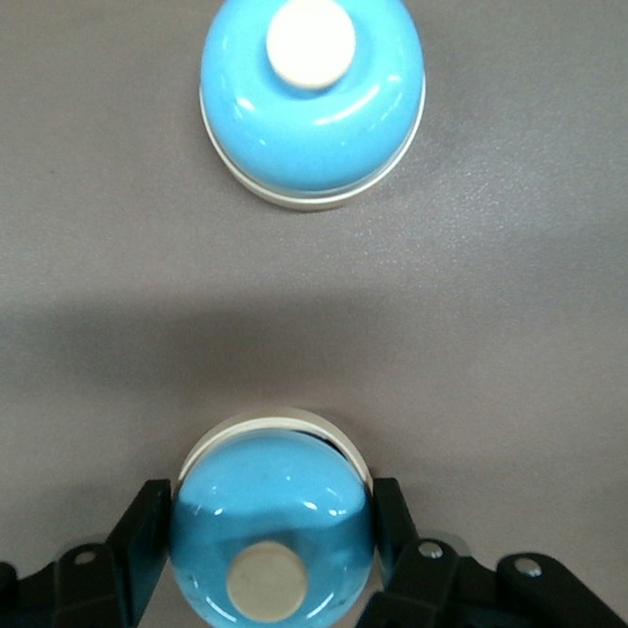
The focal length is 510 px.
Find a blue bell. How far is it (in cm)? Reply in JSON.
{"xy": [271, 517], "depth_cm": 12.6}
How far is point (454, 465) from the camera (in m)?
0.16
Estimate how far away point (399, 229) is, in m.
0.15
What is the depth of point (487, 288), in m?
0.15
